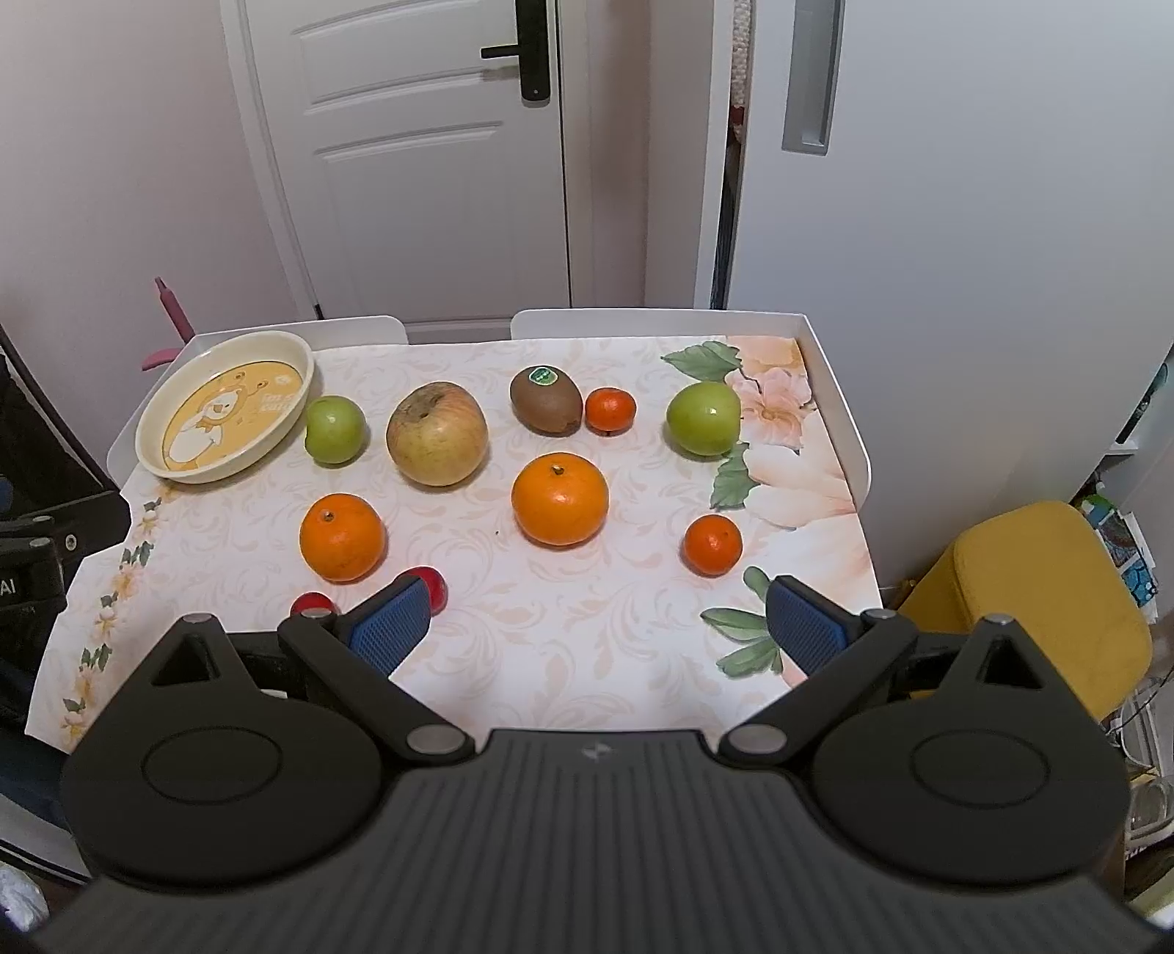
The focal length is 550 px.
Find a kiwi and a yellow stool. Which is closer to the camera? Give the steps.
Kiwi: at (544, 395), depth ≈ 40.9 cm
Yellow stool: at (1037, 564), depth ≈ 68.2 cm
Comparison: 40.9 < 68.2
Closer: kiwi
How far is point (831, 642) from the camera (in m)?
0.101
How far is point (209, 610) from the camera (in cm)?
31.2
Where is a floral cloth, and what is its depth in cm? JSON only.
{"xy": [593, 634], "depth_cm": 31.3}
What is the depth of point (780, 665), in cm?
29.2
